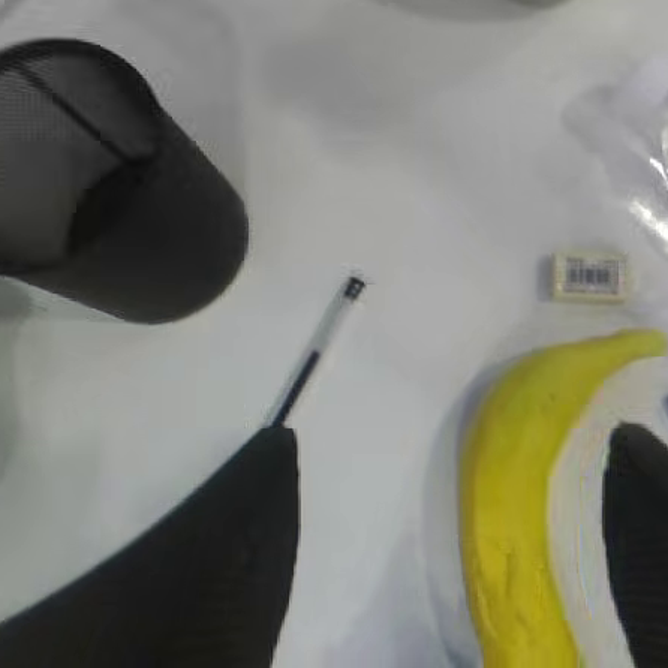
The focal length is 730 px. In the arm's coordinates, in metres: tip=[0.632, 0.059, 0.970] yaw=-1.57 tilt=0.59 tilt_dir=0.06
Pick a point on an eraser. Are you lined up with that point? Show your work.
Eraser: at (587, 273)
Where the gripper would land: (459, 462)
Gap right in the image ~ 0.055 m
Gap up in the image ~ 0.079 m
Image right, in the arm's axes = (cos(yaw), sin(yaw)) = (cos(-1.57), sin(-1.57)) = (0.001, -1.000)
Image up, in the arm's axes = (-sin(yaw), cos(yaw)) = (1.000, 0.001)
Move = gap right * image right + gap up * image up = 0.055 * (0.001, -1.000) + 0.079 * (1.000, 0.001) = (0.079, -0.055) m
New position = tip + move = (0.632, 0.059) + (0.079, -0.055) = (0.711, 0.004) m
Distance to move = sqrt(0.079**2 + (-0.055)**2) = 0.096 m
Lined up (within 0.02 m)? 0.096 >= 0.02, so no
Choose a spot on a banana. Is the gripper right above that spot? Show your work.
Banana: at (533, 489)
Where the gripper would land: (459, 462)
Gap right in the image ~ 0.028 m
Gap up in the image ~ -0.009 m
Image right, in the arm's axes = (cos(yaw), sin(yaw)) = (cos(-1.57), sin(-1.57)) = (0.001, -1.000)
Image up, in the arm's axes = (-sin(yaw), cos(yaw)) = (1.000, 0.001)
Move = gap right * image right + gap up * image up = 0.028 * (0.001, -1.000) + (-0.009) * (1.000, 0.001) = (-0.009, -0.028) m
New position = tip + move = (0.632, 0.059) + (-0.009, -0.028) = (0.623, 0.031) m
Distance to move = sqrt((-0.009)**2 + (-0.028)**2) = 0.029 m
Lined up (within 0.02 m)? 0.029 >= 0.02, so no
